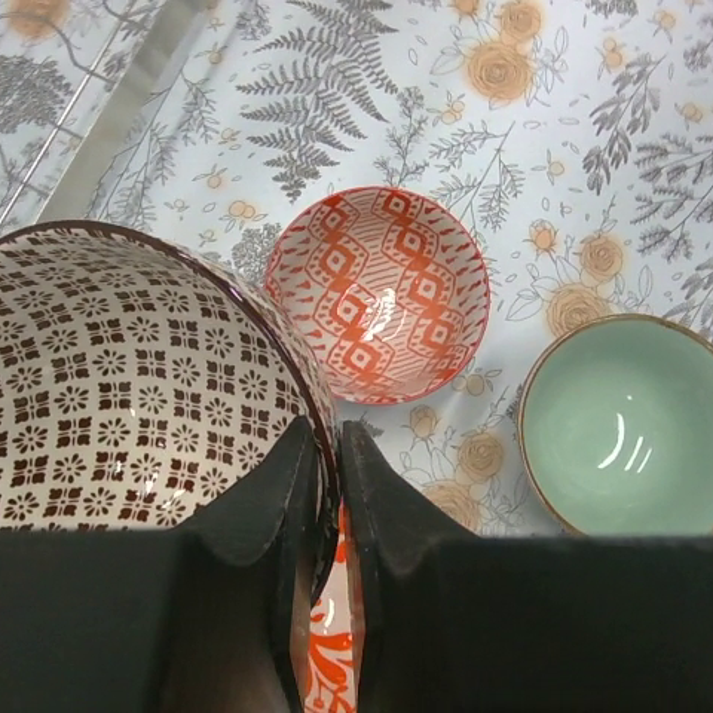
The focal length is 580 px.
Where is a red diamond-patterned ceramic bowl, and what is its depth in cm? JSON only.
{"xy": [378, 274], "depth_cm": 35.1}
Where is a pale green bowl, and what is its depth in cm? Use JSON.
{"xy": [637, 422], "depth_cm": 32.3}
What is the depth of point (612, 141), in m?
0.376
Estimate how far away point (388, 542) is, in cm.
7.3
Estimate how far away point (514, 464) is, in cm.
34.5
